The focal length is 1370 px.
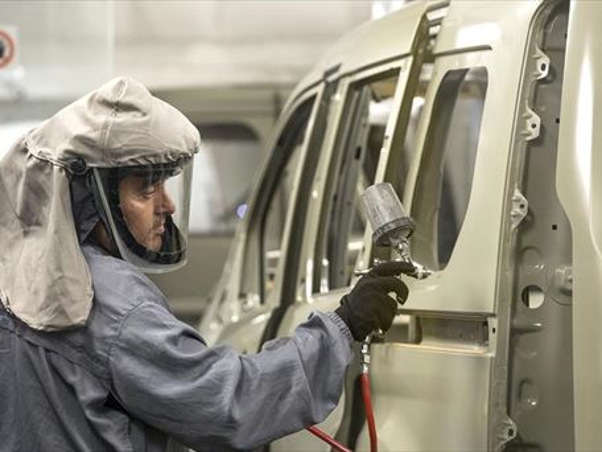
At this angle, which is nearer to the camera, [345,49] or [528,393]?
[528,393]

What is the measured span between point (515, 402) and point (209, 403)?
3.18 ft

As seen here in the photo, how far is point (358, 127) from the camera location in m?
5.11

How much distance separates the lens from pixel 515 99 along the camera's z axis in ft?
12.3

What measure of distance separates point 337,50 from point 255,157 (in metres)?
7.12

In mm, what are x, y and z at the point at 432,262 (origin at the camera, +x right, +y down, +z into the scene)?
(403, 111, 4208)

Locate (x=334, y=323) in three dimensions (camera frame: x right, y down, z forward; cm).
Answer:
(9, 25, 352)

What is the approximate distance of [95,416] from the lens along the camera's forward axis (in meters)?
3.32

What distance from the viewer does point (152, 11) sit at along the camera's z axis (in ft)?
39.9

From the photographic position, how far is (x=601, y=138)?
11.3ft

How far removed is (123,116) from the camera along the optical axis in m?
3.41

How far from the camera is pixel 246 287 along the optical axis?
21.1 feet

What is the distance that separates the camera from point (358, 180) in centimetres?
516

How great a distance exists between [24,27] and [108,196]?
12.1 feet

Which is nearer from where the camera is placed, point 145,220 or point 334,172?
point 145,220

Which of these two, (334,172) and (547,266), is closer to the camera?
(547,266)

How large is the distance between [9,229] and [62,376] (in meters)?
0.43

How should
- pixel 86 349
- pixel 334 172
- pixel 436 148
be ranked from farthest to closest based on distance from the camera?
pixel 334 172
pixel 436 148
pixel 86 349

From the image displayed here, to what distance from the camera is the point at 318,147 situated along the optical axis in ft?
17.8

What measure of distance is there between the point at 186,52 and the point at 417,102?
5.92 m

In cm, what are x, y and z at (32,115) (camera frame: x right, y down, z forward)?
(-145, -60, 741)

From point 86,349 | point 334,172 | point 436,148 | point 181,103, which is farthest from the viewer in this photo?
point 181,103

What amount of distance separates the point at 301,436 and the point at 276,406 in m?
1.22
